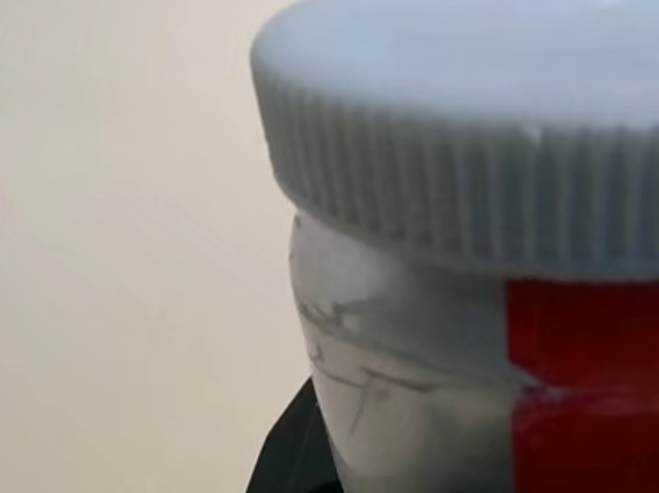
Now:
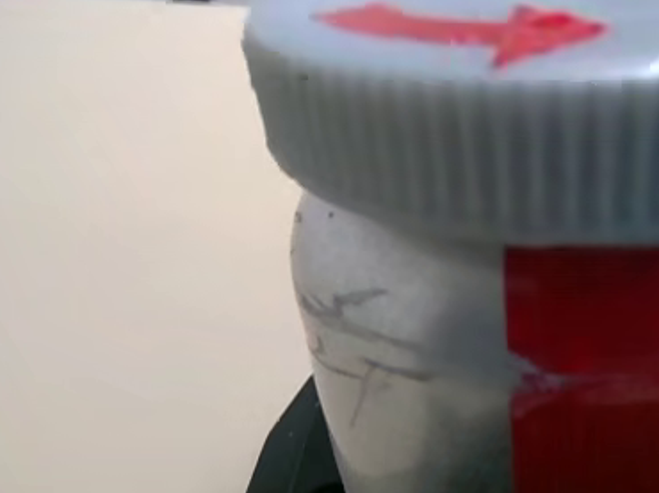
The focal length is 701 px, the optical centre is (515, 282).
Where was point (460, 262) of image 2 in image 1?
moved
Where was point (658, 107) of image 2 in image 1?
moved
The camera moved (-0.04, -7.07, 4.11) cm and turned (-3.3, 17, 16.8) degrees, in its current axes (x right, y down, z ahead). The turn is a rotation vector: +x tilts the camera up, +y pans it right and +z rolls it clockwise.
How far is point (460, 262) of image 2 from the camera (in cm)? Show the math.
Match in image 1: it moved, so can't triangulate
Estimated depth ≈ 5.8 cm
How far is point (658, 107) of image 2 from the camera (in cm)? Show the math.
Match in image 1: it moved, so can't triangulate
Estimated depth ≈ 4.9 cm
